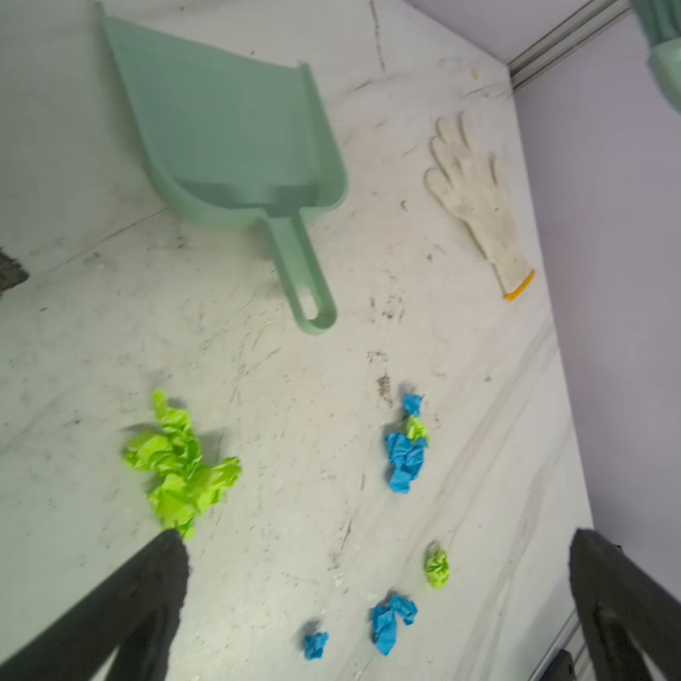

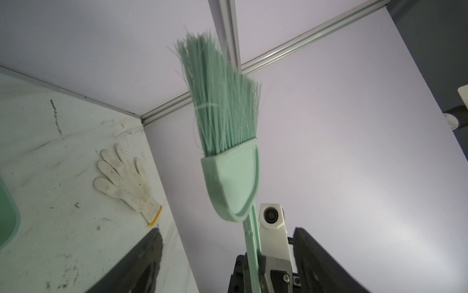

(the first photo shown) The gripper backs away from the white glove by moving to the left.
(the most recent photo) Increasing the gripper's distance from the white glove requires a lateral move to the right.
